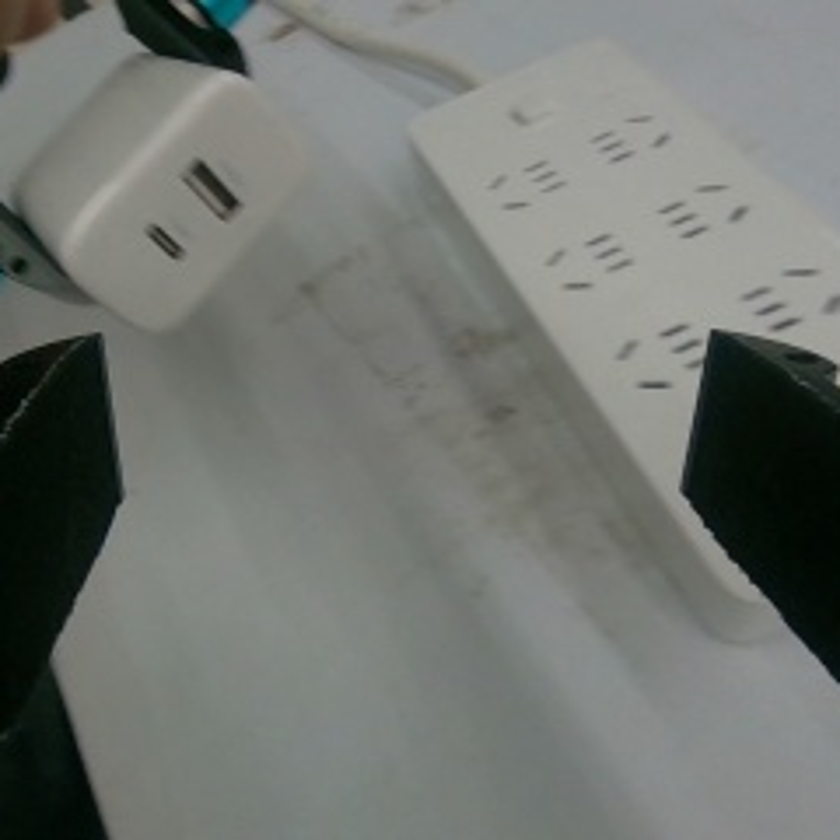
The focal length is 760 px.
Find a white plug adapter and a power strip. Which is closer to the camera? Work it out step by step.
White plug adapter: pixel (159, 183), depth ≈ 13.1 cm
Power strip: pixel (656, 246), depth ≈ 23.0 cm
Comparison: 13.1 < 23.0
Closer to the camera: white plug adapter
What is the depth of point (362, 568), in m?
0.230
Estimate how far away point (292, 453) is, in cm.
26.0
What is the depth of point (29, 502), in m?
0.085
